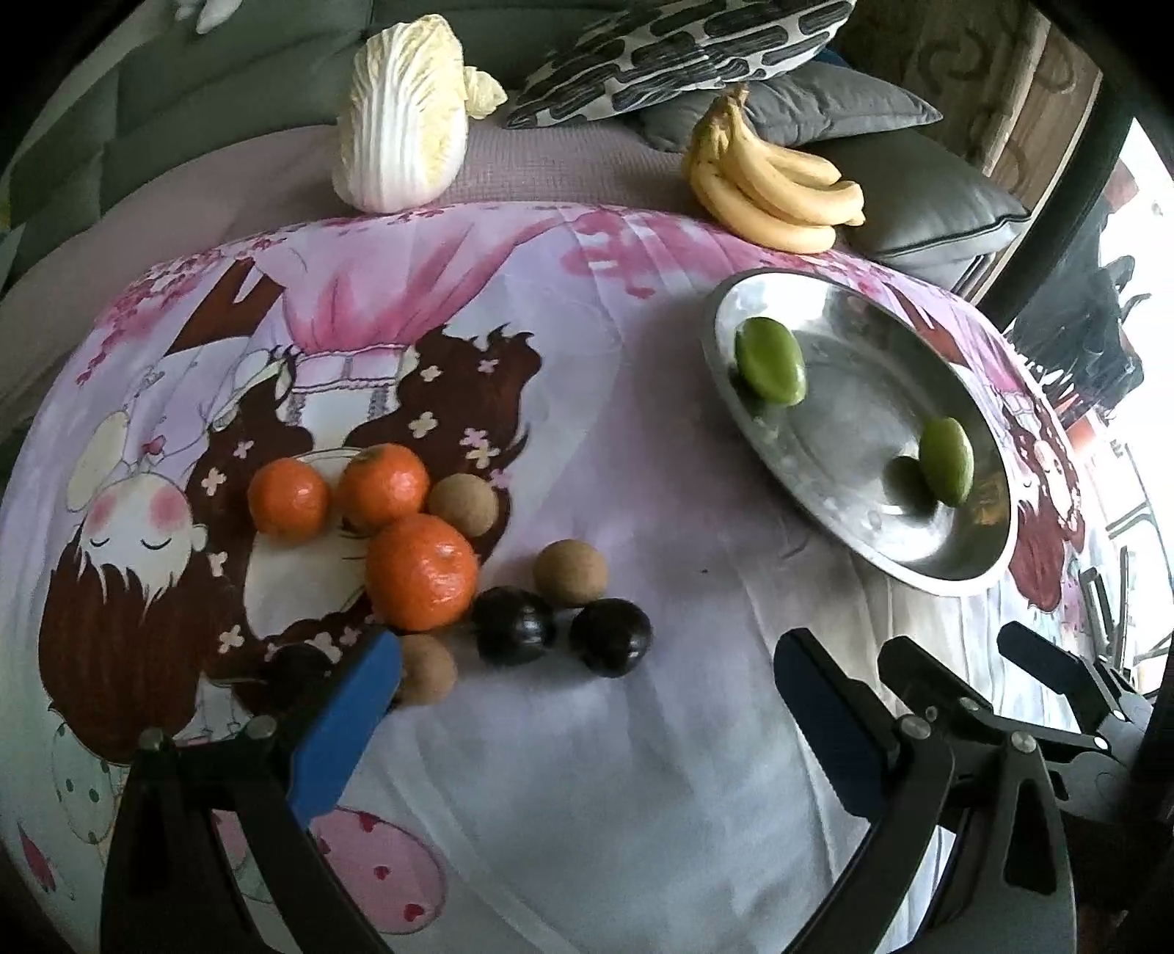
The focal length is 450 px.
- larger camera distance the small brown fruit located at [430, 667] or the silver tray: silver tray
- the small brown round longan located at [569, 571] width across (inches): 1.1
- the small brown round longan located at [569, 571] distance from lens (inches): 6.3
